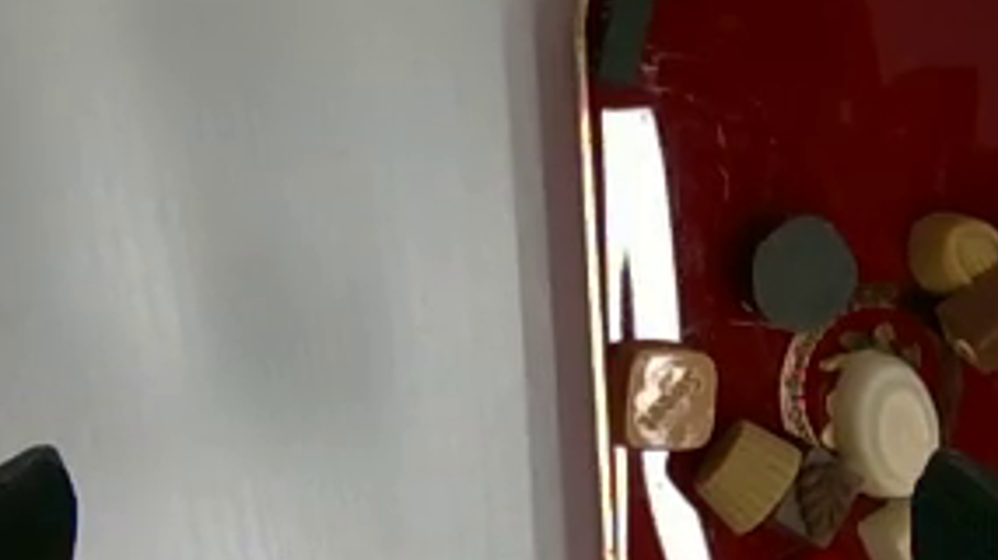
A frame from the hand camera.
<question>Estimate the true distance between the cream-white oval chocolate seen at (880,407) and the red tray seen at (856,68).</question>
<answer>Close to 8.7 cm.</answer>
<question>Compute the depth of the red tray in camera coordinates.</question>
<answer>I'd say 35.3 cm.</answer>
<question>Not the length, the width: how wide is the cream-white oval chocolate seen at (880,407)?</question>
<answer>Looks like 2.9 cm.</answer>
